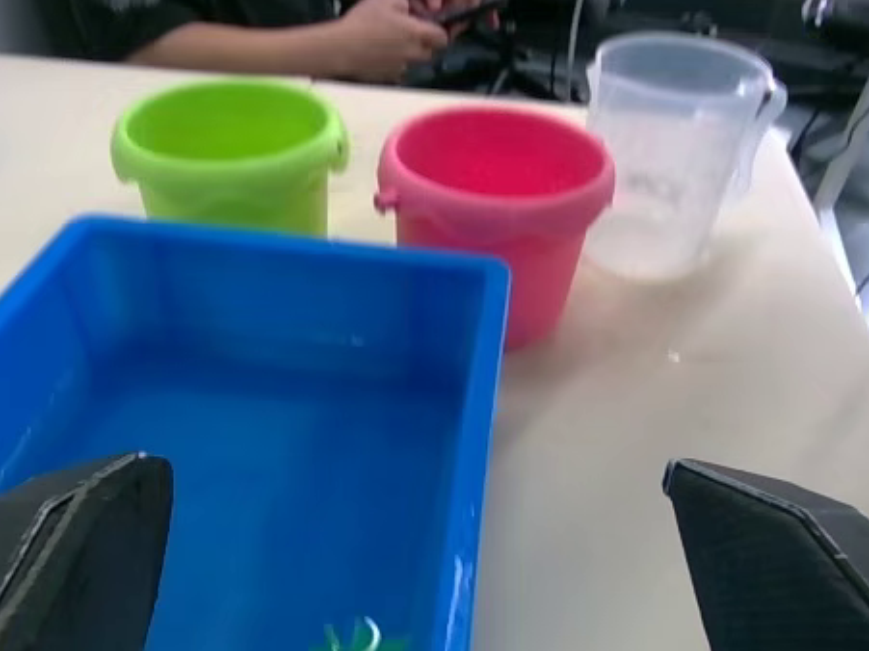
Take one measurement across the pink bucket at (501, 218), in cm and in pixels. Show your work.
Actual size ≈ 9.7 cm
Edge pixels: (380, 167), (578, 252)
Apparent size = sqrt((578 - 380)^2 + (252 - 167)^2) = 215 px
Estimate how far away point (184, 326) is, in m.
0.35
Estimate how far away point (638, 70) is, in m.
0.41
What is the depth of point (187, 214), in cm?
33.7
